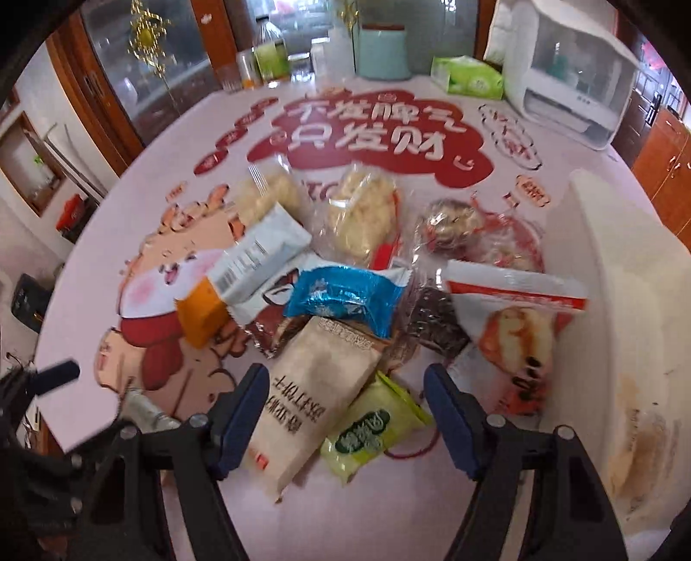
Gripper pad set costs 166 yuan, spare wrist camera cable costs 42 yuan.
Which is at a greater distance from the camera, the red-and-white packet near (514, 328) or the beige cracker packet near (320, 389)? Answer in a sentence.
Looking at the red-and-white packet near (514, 328) and the beige cracker packet near (320, 389), the one further back is the beige cracker packet.

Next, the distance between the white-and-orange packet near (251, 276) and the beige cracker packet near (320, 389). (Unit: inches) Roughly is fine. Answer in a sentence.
The distance separating the white-and-orange packet near (251, 276) and the beige cracker packet near (320, 389) is roughly 4 in.

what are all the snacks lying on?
a pink table with a cartoon print

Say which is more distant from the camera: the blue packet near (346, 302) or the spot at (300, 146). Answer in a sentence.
Comparing how far the blue packet near (346, 302) and the spot at (300, 146) are from the camera, the farther is the spot at (300, 146).

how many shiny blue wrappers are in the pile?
There is one shiny blue wrapper.

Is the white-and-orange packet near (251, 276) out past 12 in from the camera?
Nope

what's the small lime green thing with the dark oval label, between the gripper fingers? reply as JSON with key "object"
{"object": "snack packet"}

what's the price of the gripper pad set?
The gripper pad set costs 166 yuan.

